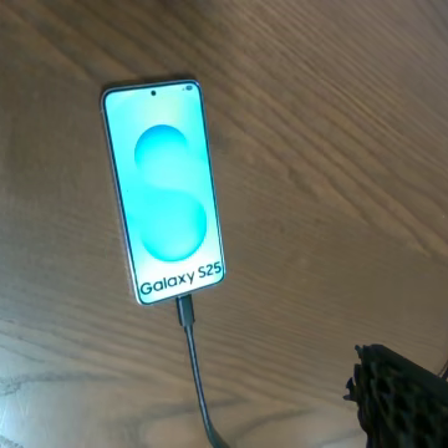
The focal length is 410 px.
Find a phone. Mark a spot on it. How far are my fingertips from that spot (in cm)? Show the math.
Where the fingertips would meet: at (163, 368), depth ~ 9.5 cm
Phone: at (154, 117), depth ~ 26.4 cm
Ahead = object depth - fingertip depth = 26.4 - 9.5 = 16.9 cm
Right of the fingertips ~ -0.7 cm
Down from the fingertips ~ -10.4 cm
Total distance = sqrt(ahead**2 + right**2 + down**2) = sqrt(16.9**2 + (-0.7)**2 + (-10.4)**2) = 19.9 cm
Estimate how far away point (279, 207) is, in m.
0.325
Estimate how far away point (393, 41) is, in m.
0.351
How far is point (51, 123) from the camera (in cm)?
24.6
